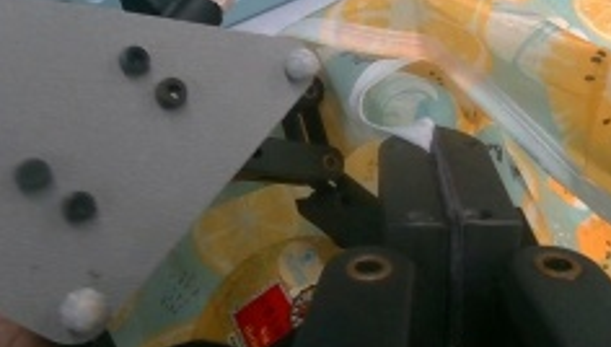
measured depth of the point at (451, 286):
7.9 cm
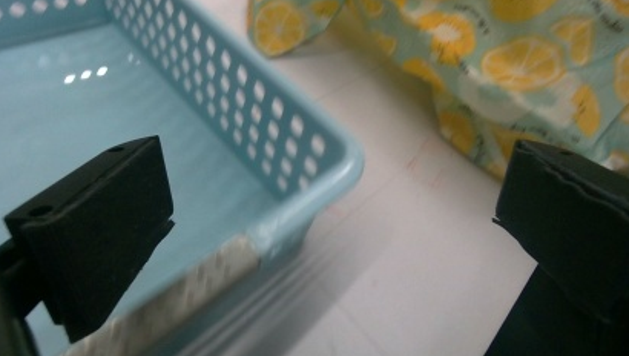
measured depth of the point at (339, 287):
19.2 cm
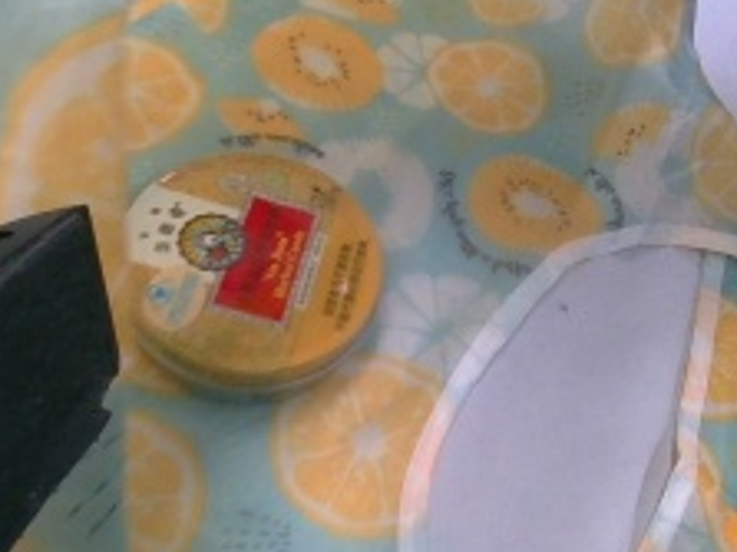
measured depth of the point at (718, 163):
25.7 cm
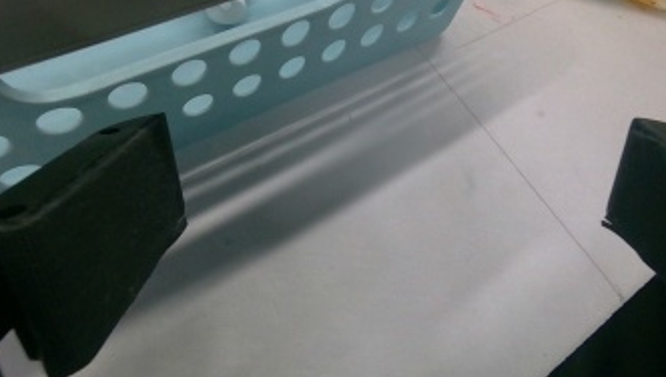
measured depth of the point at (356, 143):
14.8 cm
